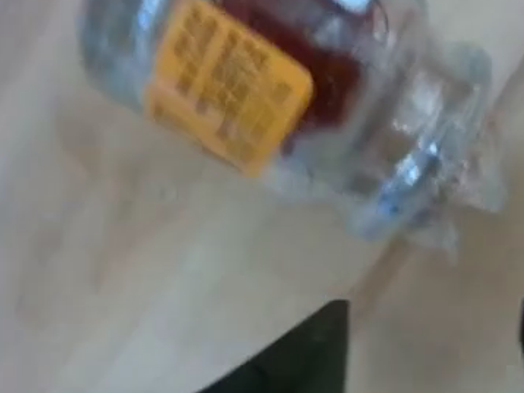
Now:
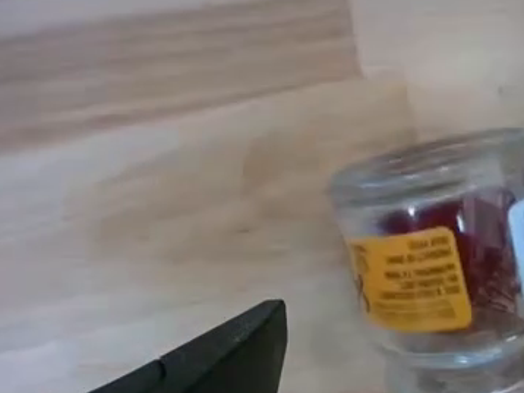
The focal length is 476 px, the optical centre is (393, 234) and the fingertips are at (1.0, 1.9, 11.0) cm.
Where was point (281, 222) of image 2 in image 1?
[146, 170]
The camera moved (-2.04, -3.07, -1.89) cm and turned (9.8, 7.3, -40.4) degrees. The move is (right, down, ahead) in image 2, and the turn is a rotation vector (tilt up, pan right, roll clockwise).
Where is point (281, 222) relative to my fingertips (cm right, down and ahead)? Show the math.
Same point in image 1: (146, 170)
Lens distortion: small
Corrected for the turn = (146, 170) rotated by (-9.8, -7.3, 40.4) degrees = (158, 74)
Shift in y = 74 - 222 = -148 px
Pixels from centre = 74 - 234 = -160 px
Depth = (focal length * move down - pixels from centre * move ahead) / shift = (476 * (-3.07) - (-160) * (-1.89)) / (-148) = (-1461.32 - 302.4) / (-148) = -1763.72 / (-148) = 11.9 cm
Right of the camera = (x - centre x) * depth / focal length = (281 - 393) * 11.9 / 476 = -2.8 cm
Down from the camera = (y - centre y) * depth / focal length = (222 - 234) * 11.9 / 476 = -0.3 cm
Offset = (right, down, depth) - fingertips = (-2.8, -0.3, 11.9) - (1.0, 1.9, 11.0) = (-3.8, -2.2, 0.9) cm
Between the fingers? no
